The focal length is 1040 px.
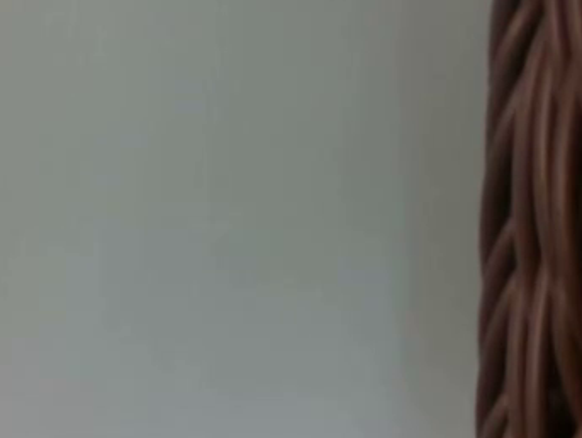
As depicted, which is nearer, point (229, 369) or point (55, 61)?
point (55, 61)

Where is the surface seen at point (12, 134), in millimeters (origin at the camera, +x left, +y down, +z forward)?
(70, -21, 259)

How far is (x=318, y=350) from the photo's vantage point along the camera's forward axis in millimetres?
298

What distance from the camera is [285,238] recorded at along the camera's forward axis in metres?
0.292

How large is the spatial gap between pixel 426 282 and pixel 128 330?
0.092m

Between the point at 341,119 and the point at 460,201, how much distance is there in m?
0.046

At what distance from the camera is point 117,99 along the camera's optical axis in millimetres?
270

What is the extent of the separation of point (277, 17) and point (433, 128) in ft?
0.190

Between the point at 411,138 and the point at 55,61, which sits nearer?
the point at 55,61

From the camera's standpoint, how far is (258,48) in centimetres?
28.5

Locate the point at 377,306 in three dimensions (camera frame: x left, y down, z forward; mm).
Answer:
(-25, 26, 305)

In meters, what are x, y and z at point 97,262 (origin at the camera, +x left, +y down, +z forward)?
(0.051, 0.011, 0.270)

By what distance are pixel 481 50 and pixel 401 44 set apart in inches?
1.04

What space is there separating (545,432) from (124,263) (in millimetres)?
148

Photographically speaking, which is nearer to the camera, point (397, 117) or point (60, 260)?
point (60, 260)

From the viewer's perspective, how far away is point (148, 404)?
0.278m

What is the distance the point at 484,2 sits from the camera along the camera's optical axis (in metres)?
0.313

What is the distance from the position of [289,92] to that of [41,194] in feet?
0.244

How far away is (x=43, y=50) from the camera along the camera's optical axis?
0.856 feet

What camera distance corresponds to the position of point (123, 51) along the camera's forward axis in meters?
0.269

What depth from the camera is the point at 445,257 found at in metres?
0.313
